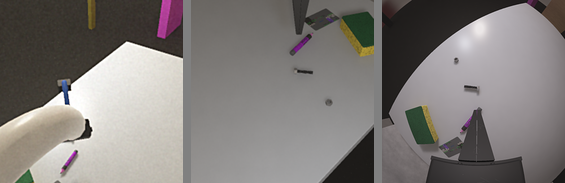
The card at (451, 147) and the sponge at (421, 125) differ in depth, and the closer of them is the sponge.
The nut at (456, 58) sits 0.234 m from the camera.
The picture puts the spot at (533, 68) at a depth of 0.231 m.
As the crow flies, the nut at (456, 58) to the sponge at (421, 125) is 0.219 m.
